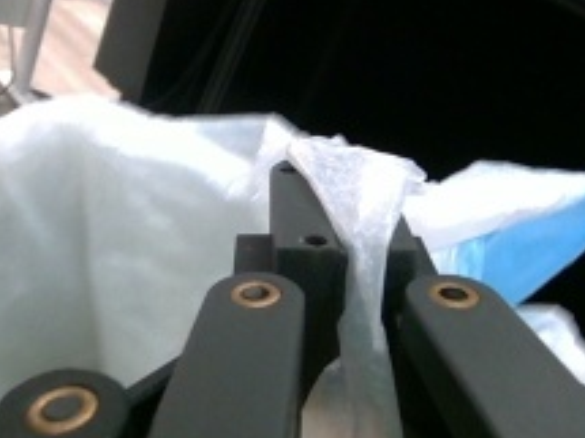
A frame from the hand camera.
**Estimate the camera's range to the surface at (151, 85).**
It's 186.7cm away.

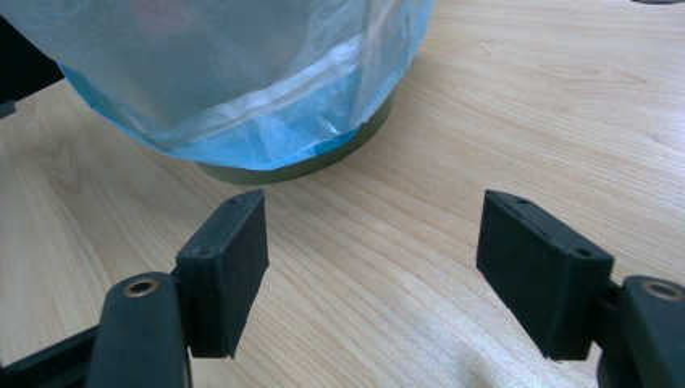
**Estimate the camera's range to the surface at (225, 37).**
It's 15.3cm away.

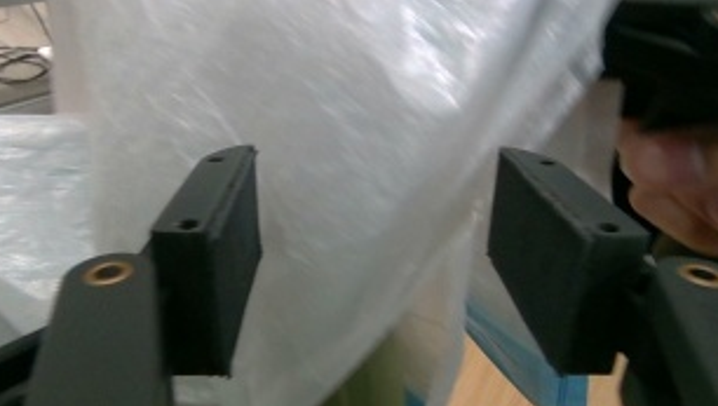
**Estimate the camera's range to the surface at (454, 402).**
It's 36.1cm away.

